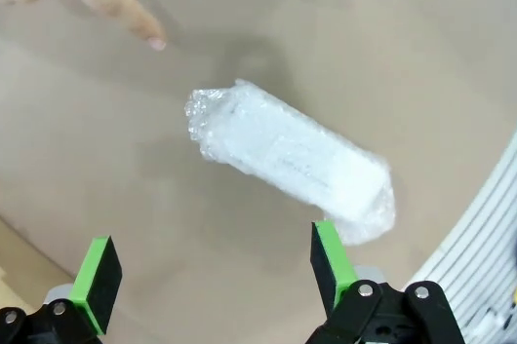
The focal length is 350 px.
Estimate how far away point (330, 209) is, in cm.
25.7
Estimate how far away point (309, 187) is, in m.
0.256
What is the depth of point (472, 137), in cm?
31.4
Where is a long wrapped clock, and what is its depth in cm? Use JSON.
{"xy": [293, 165], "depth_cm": 25.5}
